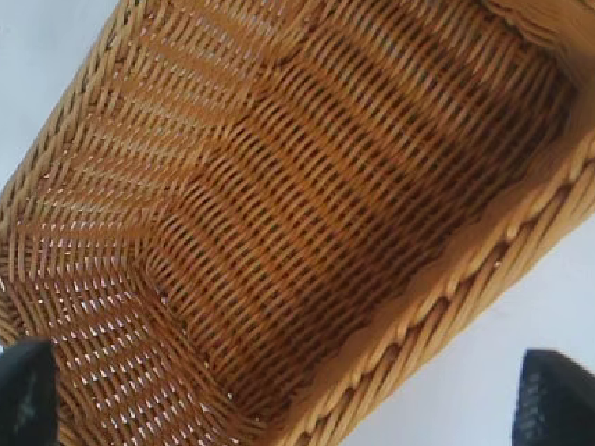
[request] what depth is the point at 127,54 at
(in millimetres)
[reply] 292 mm
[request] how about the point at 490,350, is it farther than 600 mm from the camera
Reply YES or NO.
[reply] NO
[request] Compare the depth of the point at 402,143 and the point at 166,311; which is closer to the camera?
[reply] the point at 402,143
